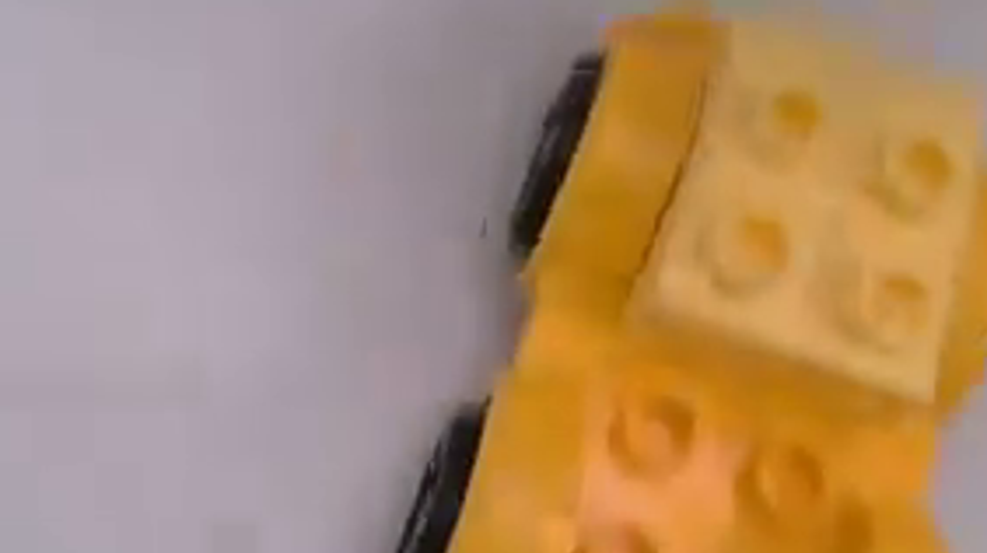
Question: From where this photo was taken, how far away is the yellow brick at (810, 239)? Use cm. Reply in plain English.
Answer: The yellow brick at (810, 239) lies at roughly 14.7 cm from the camera.

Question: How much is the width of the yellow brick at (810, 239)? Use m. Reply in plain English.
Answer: Edge to edge, the yellow brick at (810, 239) spans 0.032 m.

